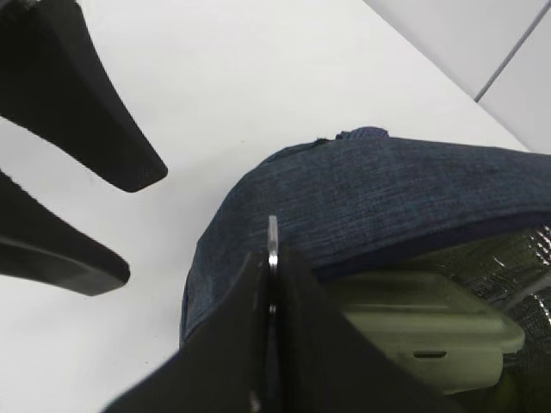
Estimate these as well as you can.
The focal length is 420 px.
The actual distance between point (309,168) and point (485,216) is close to 7.3 cm.
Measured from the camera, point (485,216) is 16.6 cm away.
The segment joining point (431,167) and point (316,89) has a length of 33.8 cm.
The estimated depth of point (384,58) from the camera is 55.6 cm.
